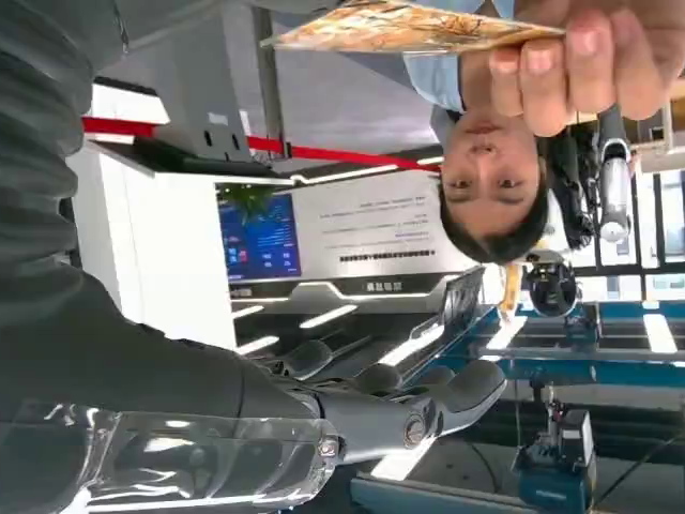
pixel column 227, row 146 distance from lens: 1.4 metres
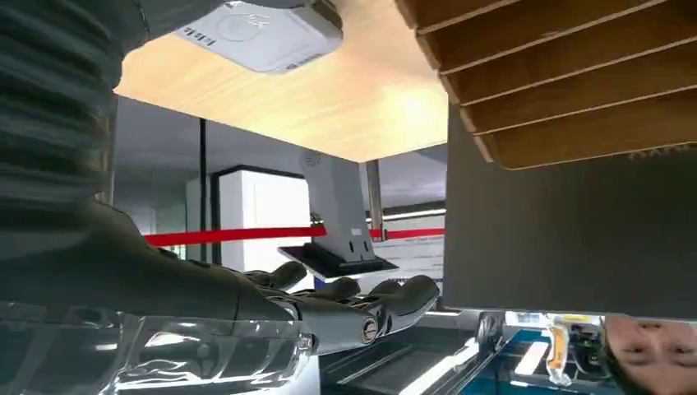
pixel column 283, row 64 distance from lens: 0.3 metres
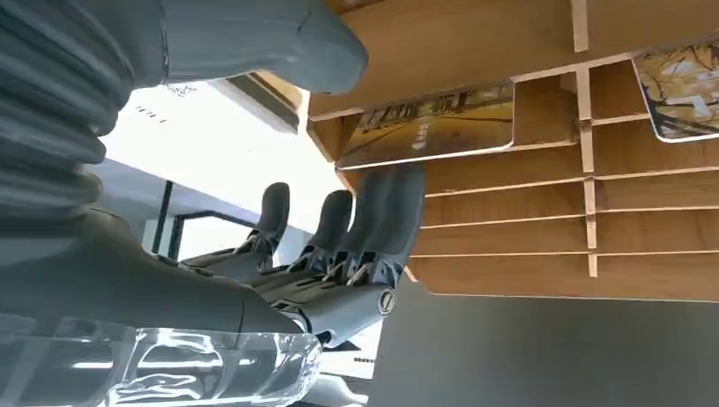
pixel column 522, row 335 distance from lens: 0.3 metres
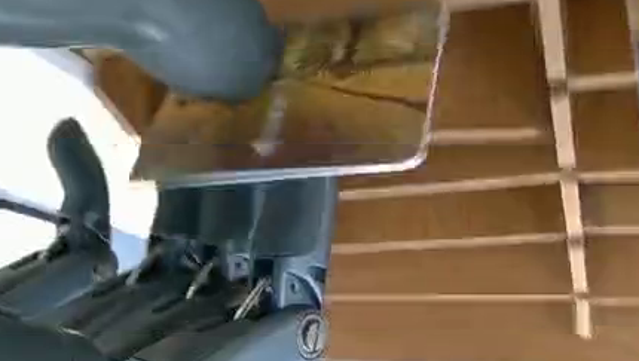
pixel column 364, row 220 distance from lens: 0.2 metres
